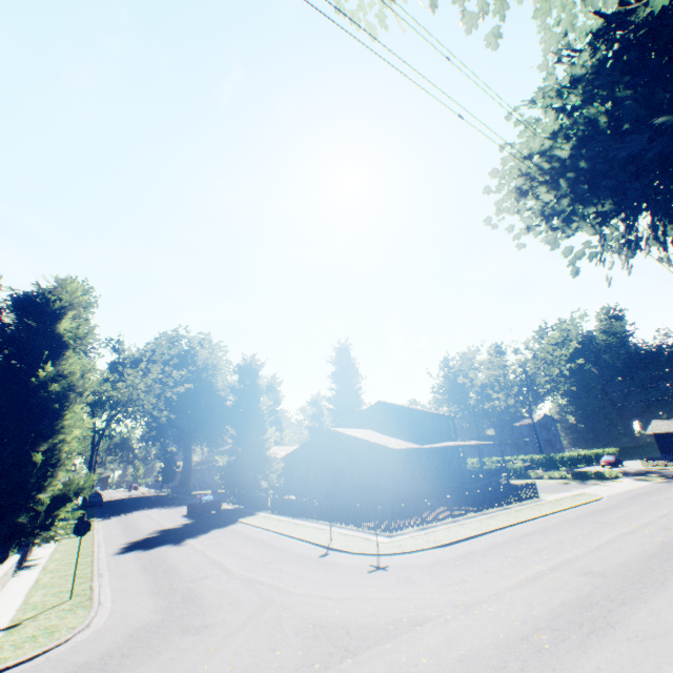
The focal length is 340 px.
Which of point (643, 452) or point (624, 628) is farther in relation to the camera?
point (643, 452)

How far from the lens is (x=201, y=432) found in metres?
69.9

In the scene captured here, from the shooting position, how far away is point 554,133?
27.1 feet

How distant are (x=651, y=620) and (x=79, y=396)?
25.6m

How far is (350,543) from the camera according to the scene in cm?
1580

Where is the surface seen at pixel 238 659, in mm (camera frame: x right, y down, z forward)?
(-2056, 6760, 7035)

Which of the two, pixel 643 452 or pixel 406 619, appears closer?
pixel 406 619

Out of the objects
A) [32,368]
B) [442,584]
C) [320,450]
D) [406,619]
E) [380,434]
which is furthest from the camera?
[380,434]

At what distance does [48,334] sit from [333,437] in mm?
22333

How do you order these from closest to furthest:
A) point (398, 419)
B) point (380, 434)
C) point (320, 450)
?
point (320, 450) → point (380, 434) → point (398, 419)

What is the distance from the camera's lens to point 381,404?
40.3 meters

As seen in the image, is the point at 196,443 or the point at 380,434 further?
the point at 196,443

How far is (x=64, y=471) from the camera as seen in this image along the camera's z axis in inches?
688

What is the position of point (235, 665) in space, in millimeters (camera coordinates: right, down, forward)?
(-2067, 6695, 6855)

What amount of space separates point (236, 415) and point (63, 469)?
161ft

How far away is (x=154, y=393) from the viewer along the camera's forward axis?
37562 mm

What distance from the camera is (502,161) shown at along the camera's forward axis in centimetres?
1012

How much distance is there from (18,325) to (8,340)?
4.46ft

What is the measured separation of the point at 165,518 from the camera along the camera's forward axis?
29750 millimetres

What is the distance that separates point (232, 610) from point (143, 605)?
3.20 metres

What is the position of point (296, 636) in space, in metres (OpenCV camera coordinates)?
(-0.94, 6.97, 7.81)

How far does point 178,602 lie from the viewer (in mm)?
10406

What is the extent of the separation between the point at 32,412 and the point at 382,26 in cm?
2329
